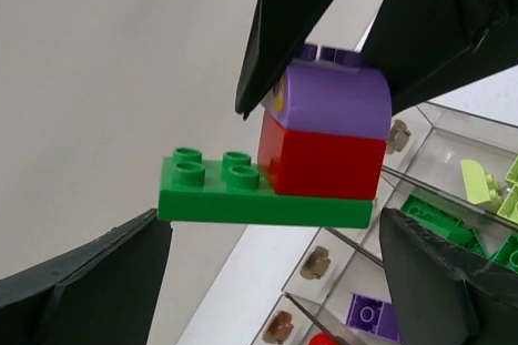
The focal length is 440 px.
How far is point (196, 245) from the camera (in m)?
0.57
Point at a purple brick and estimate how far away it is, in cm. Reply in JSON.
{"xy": [335, 98], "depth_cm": 12.3}
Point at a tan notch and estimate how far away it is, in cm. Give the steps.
Location: (316, 262)
Edges: (306, 278), (327, 249)
Size in the image = √((327 - 306)² + (278 - 249)²) = 36 px
Actual size ≈ 3.7 cm
Depth = focal length × actual size / size in the image = 440 × 3.7 / 36 = 45.2 cm
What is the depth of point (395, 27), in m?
0.15
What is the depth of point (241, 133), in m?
0.56
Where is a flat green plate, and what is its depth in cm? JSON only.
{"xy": [252, 200], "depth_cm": 12.1}
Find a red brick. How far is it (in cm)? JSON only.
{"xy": [318, 162], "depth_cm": 12.4}
